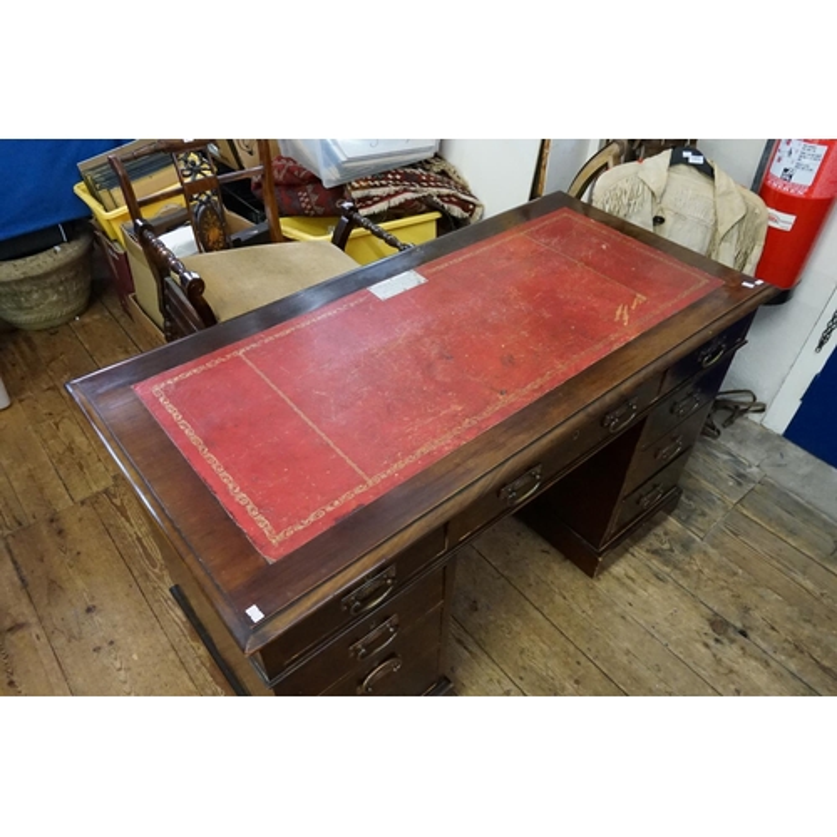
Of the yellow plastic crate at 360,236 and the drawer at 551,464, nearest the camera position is the drawer.
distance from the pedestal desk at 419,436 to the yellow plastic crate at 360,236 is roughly 1.48 m
